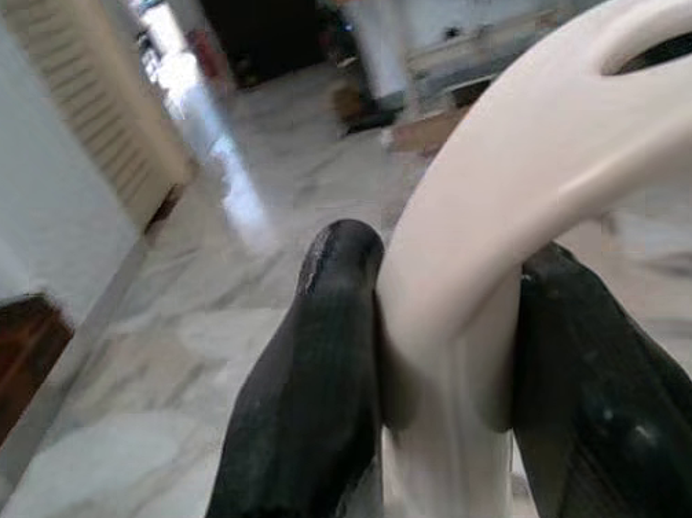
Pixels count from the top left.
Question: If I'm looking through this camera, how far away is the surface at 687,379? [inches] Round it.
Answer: Around 3 in.

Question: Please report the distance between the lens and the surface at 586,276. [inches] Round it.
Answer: 3 in, roughly.

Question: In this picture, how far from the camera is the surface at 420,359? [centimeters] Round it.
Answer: That's 7 cm.

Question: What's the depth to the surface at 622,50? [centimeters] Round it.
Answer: Estimated at 6 cm.

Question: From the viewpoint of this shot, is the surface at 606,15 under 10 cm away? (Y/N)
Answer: Y.

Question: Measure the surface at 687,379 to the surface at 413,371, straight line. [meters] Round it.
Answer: About 0.03 m apart.

